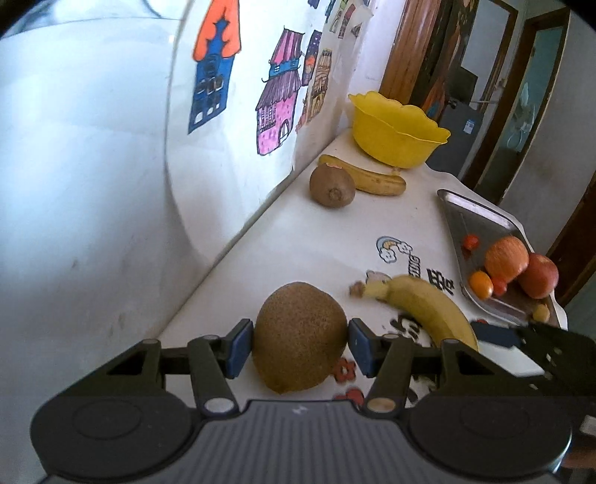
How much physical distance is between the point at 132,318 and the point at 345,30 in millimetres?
430

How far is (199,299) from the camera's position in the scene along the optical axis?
0.615 ft

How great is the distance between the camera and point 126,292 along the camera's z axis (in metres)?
0.119

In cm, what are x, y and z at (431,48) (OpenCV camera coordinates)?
(39.4, -63.3, 58.0)

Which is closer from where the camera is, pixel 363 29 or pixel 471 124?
pixel 363 29

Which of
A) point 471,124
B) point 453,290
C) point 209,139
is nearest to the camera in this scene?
point 209,139

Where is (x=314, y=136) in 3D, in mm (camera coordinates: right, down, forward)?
(20, -182, 382)

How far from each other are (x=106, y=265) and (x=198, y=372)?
0.067 m

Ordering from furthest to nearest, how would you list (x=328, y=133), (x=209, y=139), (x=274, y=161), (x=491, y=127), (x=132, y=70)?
1. (x=491, y=127)
2. (x=328, y=133)
3. (x=274, y=161)
4. (x=209, y=139)
5. (x=132, y=70)

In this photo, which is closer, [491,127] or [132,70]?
[132,70]

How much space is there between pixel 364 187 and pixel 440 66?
840 mm

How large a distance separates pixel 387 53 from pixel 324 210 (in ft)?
1.517

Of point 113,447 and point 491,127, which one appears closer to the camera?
point 113,447

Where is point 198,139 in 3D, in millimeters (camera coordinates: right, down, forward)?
(-54, -63, 129)

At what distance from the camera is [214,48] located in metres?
0.101

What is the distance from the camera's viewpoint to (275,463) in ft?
0.132

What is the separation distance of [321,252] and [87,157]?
8.51 inches

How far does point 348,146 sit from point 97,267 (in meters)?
0.506

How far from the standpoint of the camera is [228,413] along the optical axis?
0.183 feet

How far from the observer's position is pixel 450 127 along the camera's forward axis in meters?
1.526

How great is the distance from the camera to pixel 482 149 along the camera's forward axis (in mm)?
1900

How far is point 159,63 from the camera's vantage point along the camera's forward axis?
0.078 meters

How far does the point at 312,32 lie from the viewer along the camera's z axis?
0.187m
